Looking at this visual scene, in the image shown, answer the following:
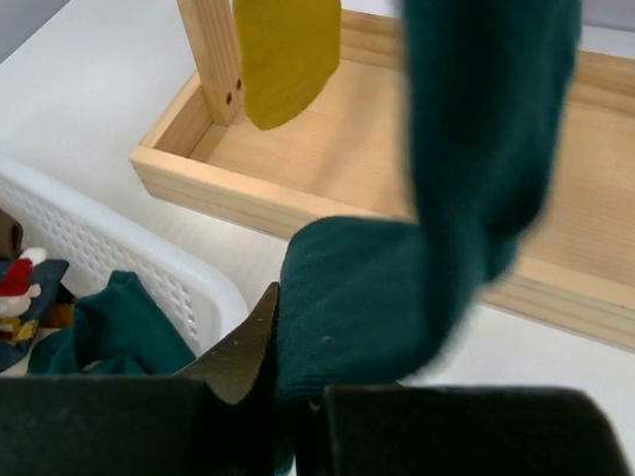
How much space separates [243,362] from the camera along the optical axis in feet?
0.28

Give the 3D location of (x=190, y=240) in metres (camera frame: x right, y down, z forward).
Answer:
(-0.105, 0.002, 0.376)

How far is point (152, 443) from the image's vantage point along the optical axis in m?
0.03

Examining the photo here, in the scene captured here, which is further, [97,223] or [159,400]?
[97,223]

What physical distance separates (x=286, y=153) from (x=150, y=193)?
0.13 metres

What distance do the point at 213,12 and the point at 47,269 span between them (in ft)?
0.75

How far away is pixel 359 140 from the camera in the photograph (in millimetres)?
418

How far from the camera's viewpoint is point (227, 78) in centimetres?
40.9

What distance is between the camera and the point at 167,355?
279 millimetres

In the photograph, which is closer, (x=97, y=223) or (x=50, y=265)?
(x=97, y=223)

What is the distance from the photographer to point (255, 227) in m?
0.37

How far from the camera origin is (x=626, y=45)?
0.48m

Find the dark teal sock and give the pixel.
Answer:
[485,107]

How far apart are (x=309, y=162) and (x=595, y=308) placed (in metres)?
0.24

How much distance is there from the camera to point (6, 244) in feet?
1.01

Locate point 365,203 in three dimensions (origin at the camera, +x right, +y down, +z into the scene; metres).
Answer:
(0.039, -0.029, 0.383)

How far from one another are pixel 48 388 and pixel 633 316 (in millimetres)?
324

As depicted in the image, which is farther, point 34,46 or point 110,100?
point 34,46
